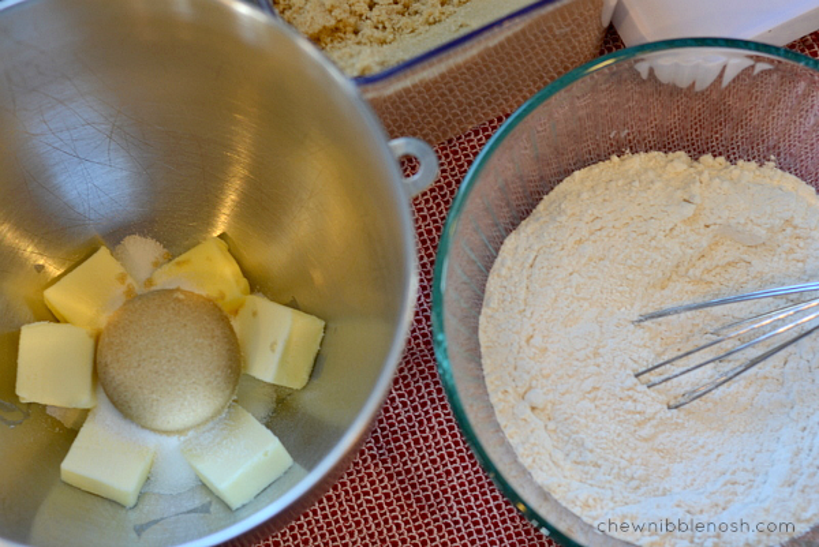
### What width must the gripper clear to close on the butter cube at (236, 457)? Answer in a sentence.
Width-wise, the butter cube at (236, 457) comes in at 35 millimetres.

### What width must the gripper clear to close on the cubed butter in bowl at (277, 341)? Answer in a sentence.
Width-wise, the cubed butter in bowl at (277, 341) comes in at 33 millimetres.

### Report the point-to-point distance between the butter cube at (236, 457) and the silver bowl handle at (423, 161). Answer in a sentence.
The butter cube at (236, 457) and the silver bowl handle at (423, 161) sit about 131 millimetres from each other.

